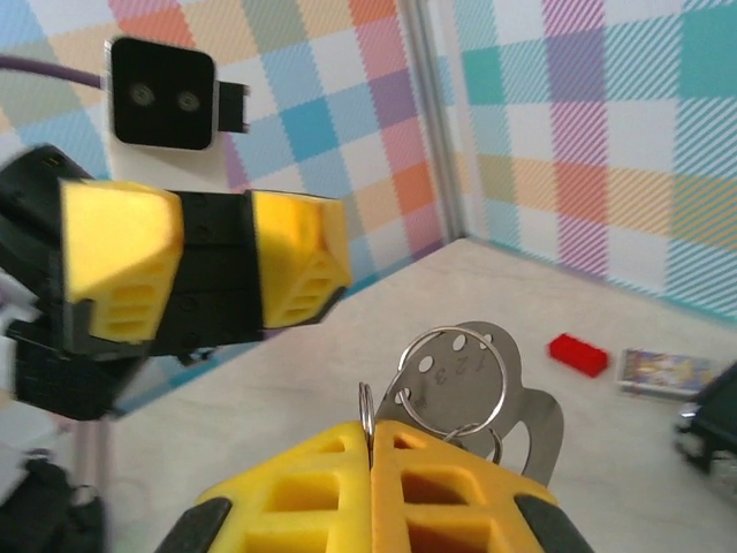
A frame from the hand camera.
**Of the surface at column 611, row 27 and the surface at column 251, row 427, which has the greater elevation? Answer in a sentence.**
Of the surface at column 611, row 27 and the surface at column 251, row 427, the surface at column 611, row 27 is higher.

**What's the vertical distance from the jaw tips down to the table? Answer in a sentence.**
To bring its tips level with the table, the hand must descend 33.1 cm.

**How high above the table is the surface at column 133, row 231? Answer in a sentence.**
The surface at column 133, row 231 is 37.6 cm above the table.

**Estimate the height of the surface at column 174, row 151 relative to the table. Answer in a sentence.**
The surface at column 174, row 151 is 38.4 cm above the table.

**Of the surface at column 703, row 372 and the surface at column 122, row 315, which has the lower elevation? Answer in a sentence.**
Of the surface at column 703, row 372 and the surface at column 122, row 315, the surface at column 703, row 372 is lower.

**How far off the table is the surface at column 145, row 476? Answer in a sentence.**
Measured up from the table, the surface at column 145, row 476 is at 0.0 cm.

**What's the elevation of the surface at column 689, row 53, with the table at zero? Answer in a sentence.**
Measured up from the table, the surface at column 689, row 53 is at 30.0 cm.

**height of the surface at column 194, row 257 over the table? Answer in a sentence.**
Measured up from the table, the surface at column 194, row 257 is at 34.4 cm.

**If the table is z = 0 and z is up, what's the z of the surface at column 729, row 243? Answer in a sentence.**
The surface at column 729, row 243 is 8.8 cm above the table.

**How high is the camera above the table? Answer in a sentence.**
The lens's height over the table is 40.4 cm.

